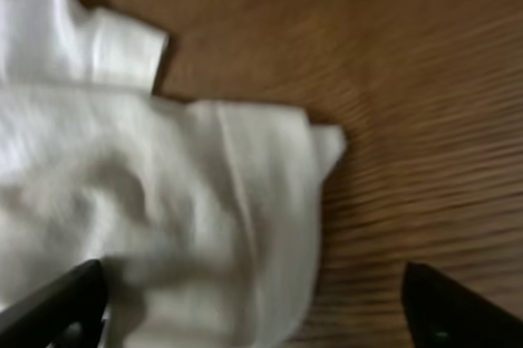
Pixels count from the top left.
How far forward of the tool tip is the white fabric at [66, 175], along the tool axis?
Still 3.0 centimetres.

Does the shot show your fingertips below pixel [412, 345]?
No.

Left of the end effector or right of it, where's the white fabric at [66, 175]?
From what I can see, left.

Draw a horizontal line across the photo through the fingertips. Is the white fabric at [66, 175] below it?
No.

